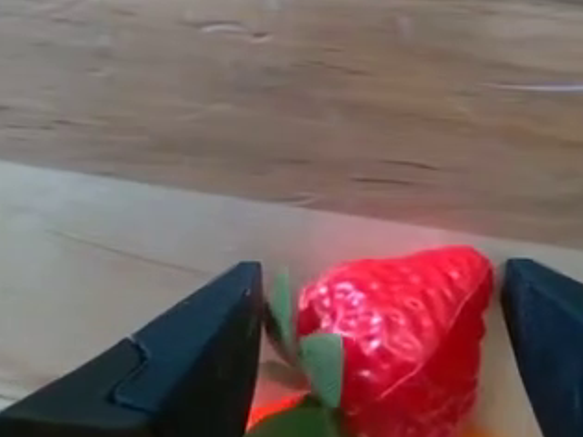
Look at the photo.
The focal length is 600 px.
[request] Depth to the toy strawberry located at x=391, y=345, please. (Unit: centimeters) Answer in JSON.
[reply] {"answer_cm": 8.6}
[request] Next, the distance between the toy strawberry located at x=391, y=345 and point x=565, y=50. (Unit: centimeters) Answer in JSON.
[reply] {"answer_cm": 5.2}
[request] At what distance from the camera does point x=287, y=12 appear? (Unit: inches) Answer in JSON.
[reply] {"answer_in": 3.6}
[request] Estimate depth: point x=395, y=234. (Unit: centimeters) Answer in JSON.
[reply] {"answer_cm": 10.4}
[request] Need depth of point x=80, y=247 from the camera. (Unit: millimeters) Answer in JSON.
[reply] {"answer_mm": 112}
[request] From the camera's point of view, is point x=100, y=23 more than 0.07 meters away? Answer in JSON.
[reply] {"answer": true}
